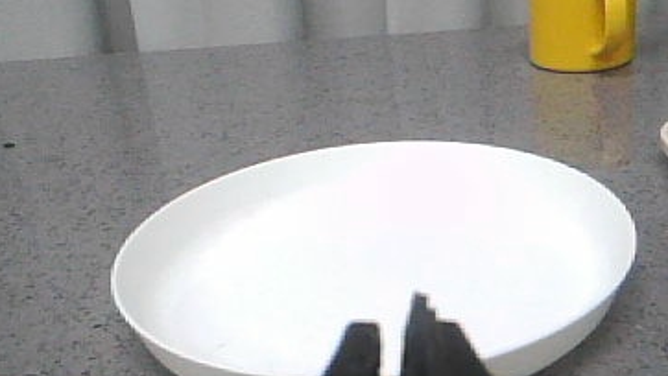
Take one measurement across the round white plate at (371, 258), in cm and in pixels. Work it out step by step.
Real span: about 17.4 cm
Edges: (114, 304), (638, 238)
Apparent span = sqrt((638 - 114)^2 + (304 - 238)^2) = 528 px
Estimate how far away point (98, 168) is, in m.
0.482
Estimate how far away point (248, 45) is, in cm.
72.6
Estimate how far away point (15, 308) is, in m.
0.343
